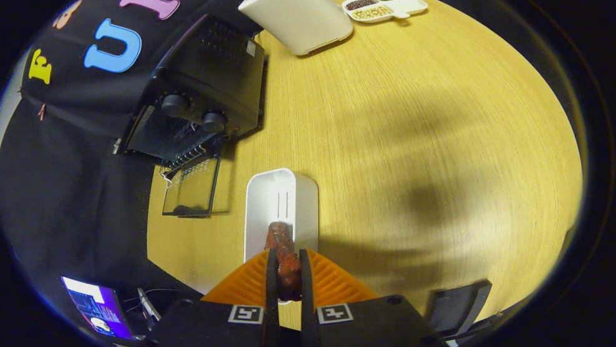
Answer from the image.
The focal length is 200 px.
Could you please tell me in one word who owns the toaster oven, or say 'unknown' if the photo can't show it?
Unknown

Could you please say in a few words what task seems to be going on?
Gripping a reddish-brown item at a white container

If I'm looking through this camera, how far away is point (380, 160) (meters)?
Depth: 0.204 m.

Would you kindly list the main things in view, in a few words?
Toaster oven, white containers, reddish-brown item, gripper, table, coloured letters, screen

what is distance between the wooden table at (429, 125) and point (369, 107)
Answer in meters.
Straight line: 0.077 m.

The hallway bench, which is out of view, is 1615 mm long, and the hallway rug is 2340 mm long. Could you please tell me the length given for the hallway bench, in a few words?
1615 mm

